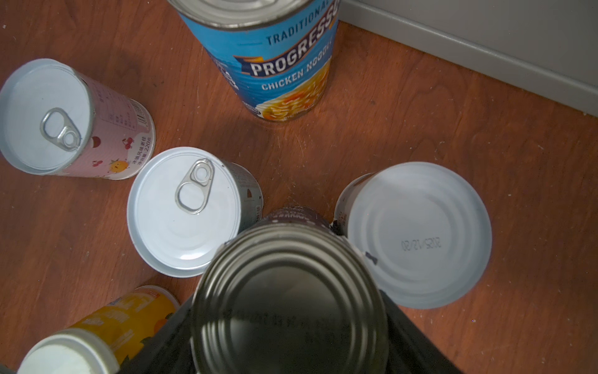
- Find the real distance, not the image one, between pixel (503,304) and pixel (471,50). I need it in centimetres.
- 18.7 cm.
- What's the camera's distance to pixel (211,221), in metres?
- 0.130 m.
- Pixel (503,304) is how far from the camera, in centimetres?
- 16.5 cm.
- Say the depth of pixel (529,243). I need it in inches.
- 6.5 in.
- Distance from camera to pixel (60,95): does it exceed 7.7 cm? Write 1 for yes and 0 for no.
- 1
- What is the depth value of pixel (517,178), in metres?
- 0.168 m.
